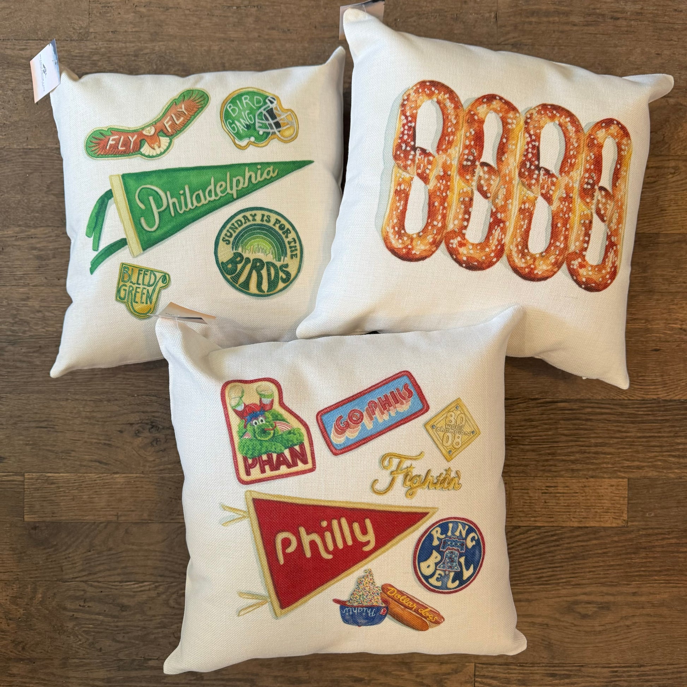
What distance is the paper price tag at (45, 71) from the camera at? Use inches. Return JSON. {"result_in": 42.2}
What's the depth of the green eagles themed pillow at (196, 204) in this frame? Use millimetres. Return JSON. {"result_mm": 1016}
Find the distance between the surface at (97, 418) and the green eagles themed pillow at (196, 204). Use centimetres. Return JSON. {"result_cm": 34.0}
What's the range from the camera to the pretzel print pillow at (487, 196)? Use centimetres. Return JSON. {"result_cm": 96.7}
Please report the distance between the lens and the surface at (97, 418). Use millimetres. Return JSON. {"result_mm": 1129}
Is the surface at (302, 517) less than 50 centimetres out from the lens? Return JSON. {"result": false}
